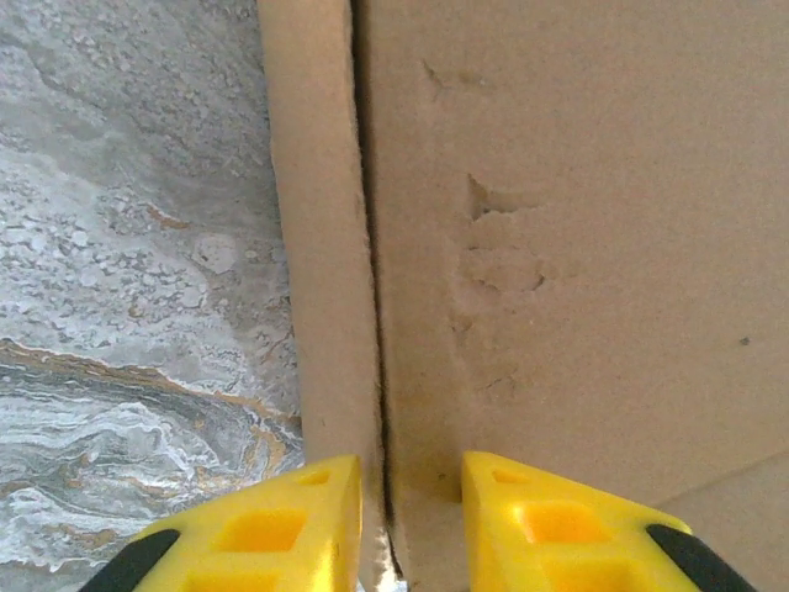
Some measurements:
Prompt: what sideways move puts the gripper in line with the box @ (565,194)? I need it in cm.
Response: 2.8 right

Prompt: How far forward of the tool tip is the box, along the tool axis? I need it in cm. Number only.
Response: 1.9

Prompt: What's the image-vertical offset of the box from the gripper's line in the wrist camera? I need it in cm.
Response: 5.1 up

